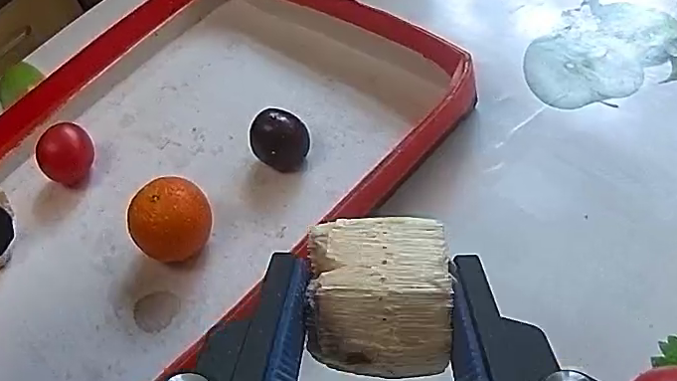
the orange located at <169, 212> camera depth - 235 mm.
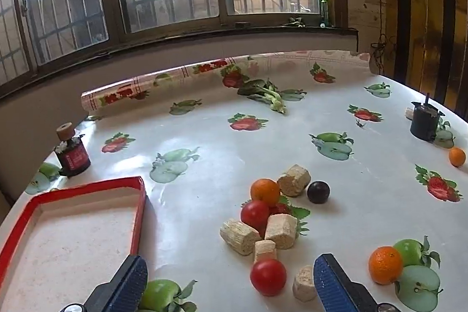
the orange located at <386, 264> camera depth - 196 mm.
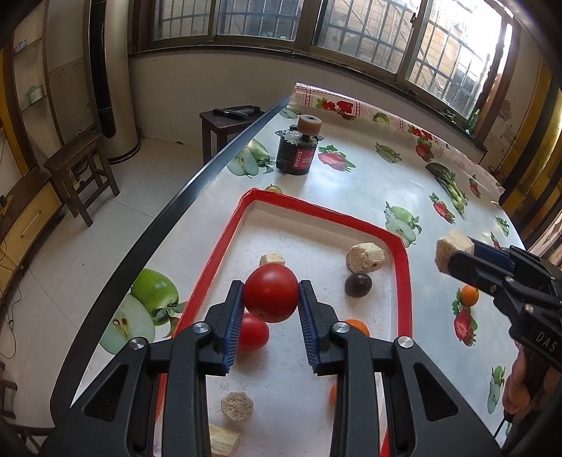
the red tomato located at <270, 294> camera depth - 103 mm.
